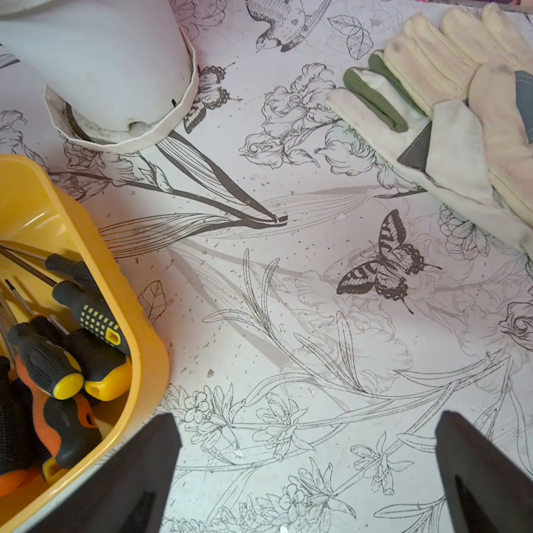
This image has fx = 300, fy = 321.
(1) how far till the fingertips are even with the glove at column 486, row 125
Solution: About 23.0 centimetres, forward only.
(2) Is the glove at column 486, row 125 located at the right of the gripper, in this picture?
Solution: yes
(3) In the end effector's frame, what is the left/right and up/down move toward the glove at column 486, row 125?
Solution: Shift 16.0 centimetres to the right and 7.0 centimetres up.
